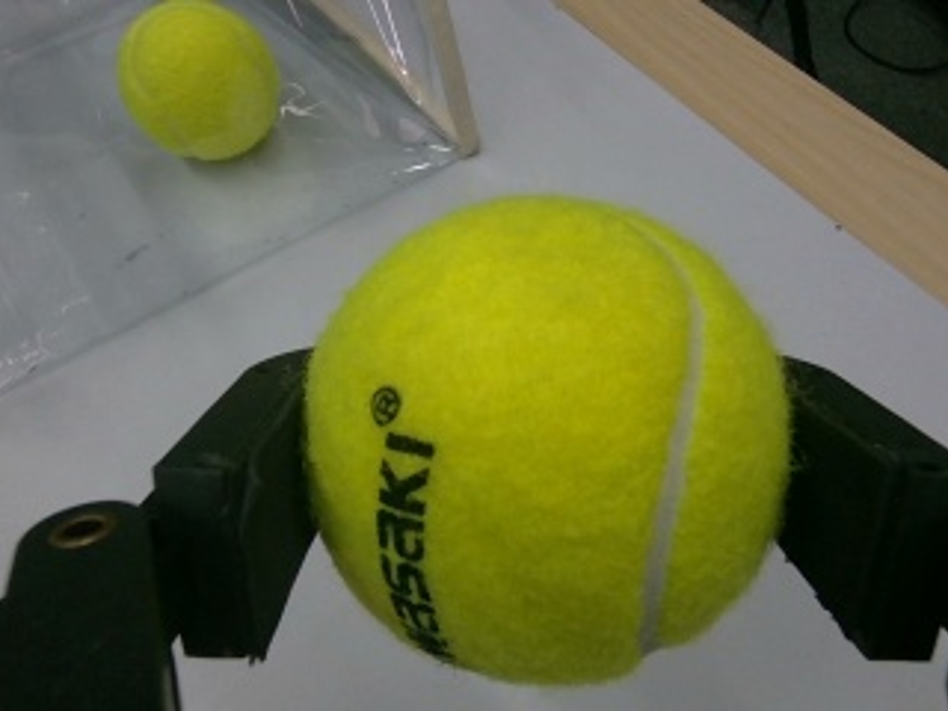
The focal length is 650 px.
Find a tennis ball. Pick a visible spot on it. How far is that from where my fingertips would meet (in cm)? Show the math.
Where the fingertips would meet: at (529, 392), depth: about 11.2 cm
Tennis ball: at (546, 407), depth: about 6.5 cm
Ahead = object depth - fingertip depth = 6.5 - 11.2 = -4.7 cm
Right of the fingertips: about -0.2 cm
Down from the fingertips: about -0.1 cm
Total distance = sqrt(ahead^2 + right^2 + down^2) = sqrt((-4.7)^2 + (-0.2)^2 + (-0.1)^2) = 4.7 cm
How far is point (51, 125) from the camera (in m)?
0.322
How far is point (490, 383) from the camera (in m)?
0.066
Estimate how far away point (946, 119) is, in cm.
122.4
